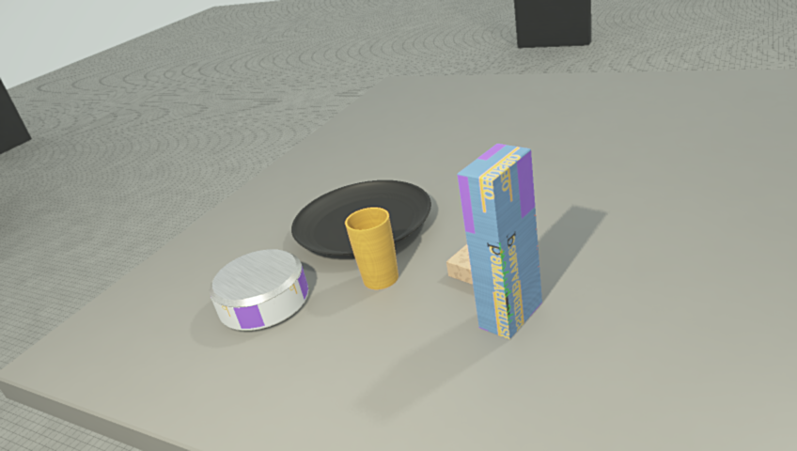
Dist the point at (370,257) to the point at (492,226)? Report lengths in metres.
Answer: 0.149
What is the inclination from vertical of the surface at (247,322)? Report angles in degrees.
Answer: 0
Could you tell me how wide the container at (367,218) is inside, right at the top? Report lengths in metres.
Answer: 0.036
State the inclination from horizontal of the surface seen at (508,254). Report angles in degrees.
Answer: 90
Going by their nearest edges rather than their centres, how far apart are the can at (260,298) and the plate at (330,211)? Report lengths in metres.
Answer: 0.026
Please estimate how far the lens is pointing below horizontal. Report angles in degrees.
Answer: 30
